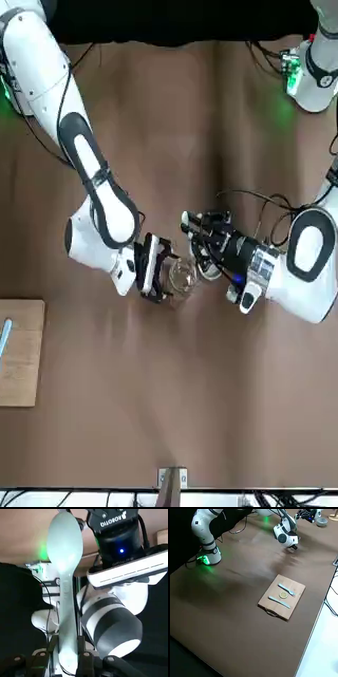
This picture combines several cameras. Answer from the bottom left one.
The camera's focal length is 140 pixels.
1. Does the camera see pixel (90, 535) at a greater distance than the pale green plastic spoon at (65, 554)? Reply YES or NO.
YES.
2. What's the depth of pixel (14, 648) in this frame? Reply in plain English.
About 78.6 cm from the camera.
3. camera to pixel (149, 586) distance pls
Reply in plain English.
Depth: 121.5 cm.
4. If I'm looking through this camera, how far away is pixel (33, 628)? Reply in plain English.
It's 90.0 cm away.
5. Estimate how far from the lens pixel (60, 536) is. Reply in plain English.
Somewhere near 15.7 cm.
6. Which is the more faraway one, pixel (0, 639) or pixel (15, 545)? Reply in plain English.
Pixel (0, 639).
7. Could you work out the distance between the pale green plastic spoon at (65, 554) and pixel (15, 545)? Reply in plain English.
My estimate is 48.9 cm.
